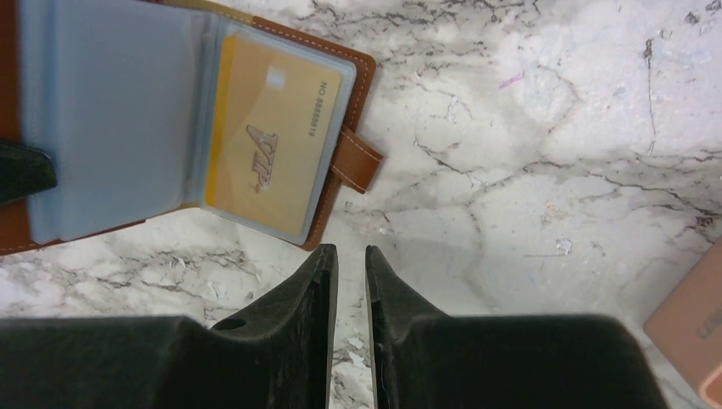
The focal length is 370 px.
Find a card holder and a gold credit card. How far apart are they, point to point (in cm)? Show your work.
Card holder: pixel (141, 144), depth ≈ 15.0 cm
Gold credit card: pixel (277, 91), depth ≈ 16.5 cm
Offset in the image plane ≈ 5.8 cm
Depth offset = 16.5 - 15.0 = 1.5 cm
Straight-line distance = sqrt(offset in the image plane^2 + depth offset^2) = sqrt(5.8^2 + 1.5^2) = 6.0 cm
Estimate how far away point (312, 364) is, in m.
0.088
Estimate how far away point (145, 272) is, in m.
0.242
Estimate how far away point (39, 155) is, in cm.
12.2
